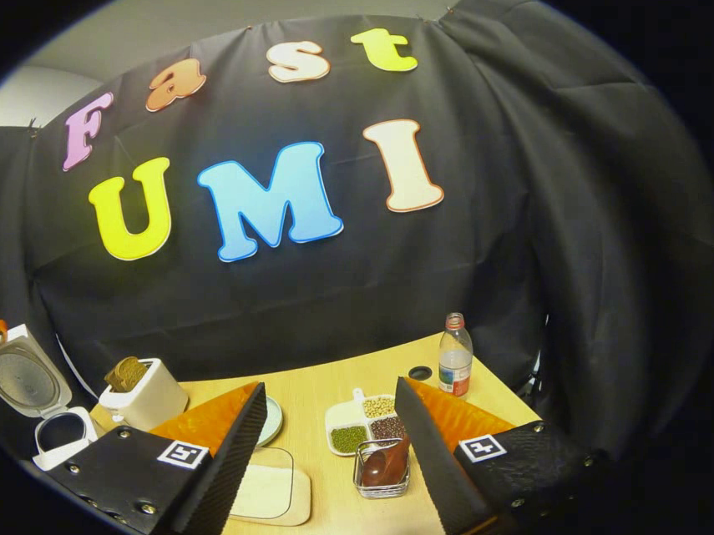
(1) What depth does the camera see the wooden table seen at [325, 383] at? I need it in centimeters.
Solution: It's 60.6 cm away.
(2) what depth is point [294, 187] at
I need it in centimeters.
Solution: 68.0 cm from the camera.
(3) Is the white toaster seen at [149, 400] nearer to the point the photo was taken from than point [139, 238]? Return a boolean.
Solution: True
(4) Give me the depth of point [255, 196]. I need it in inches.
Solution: Point [255, 196] sits about 26.0 in away.
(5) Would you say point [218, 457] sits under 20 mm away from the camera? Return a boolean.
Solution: False
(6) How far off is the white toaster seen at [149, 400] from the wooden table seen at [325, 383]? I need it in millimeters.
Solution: Close to 431 mm.
